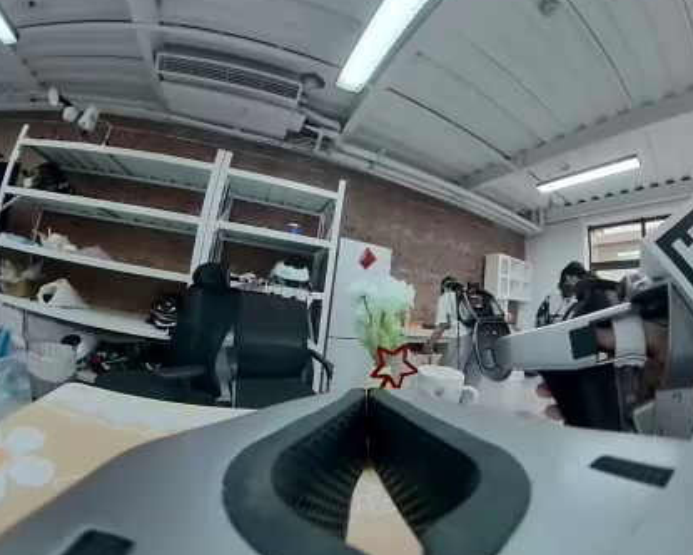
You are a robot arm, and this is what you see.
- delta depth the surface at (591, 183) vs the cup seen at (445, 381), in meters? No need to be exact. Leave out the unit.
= 1.9
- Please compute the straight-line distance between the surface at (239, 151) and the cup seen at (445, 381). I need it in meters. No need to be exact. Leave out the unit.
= 2.7
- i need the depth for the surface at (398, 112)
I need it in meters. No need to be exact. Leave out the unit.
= 2.1
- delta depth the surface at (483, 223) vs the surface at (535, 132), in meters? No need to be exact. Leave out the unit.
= 1.6
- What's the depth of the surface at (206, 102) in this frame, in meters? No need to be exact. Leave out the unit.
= 1.8
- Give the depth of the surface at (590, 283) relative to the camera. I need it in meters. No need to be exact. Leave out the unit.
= 0.5
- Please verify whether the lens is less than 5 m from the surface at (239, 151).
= Yes.
